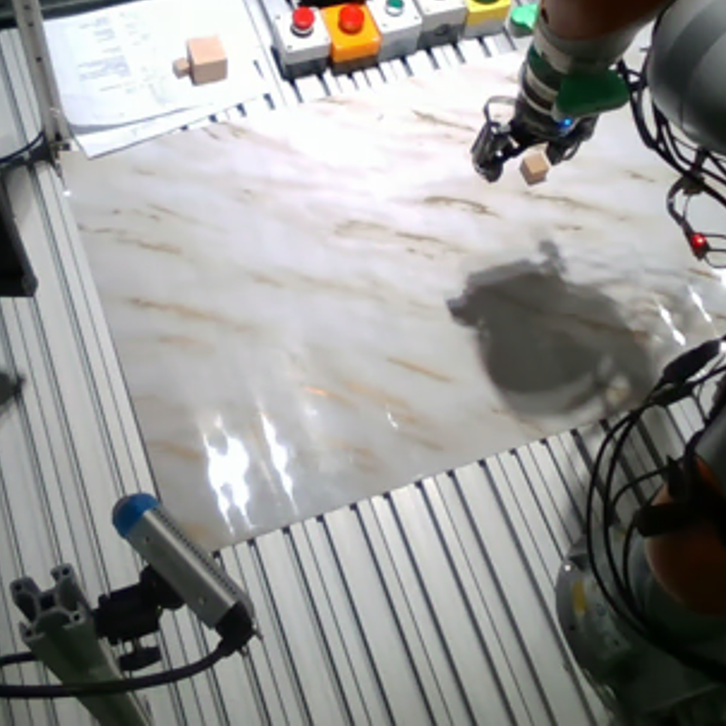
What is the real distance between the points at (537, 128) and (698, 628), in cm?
54.9
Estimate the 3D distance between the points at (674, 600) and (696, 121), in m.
0.427
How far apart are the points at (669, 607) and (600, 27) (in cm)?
54.0
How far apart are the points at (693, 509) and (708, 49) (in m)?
0.390
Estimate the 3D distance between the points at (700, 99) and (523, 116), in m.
0.378
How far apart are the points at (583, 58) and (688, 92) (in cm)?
23.5
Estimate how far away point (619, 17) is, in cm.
101.2
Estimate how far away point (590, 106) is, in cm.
126.5
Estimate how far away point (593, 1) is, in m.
0.994
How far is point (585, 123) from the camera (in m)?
1.273
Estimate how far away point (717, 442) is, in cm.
93.2
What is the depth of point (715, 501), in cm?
92.7
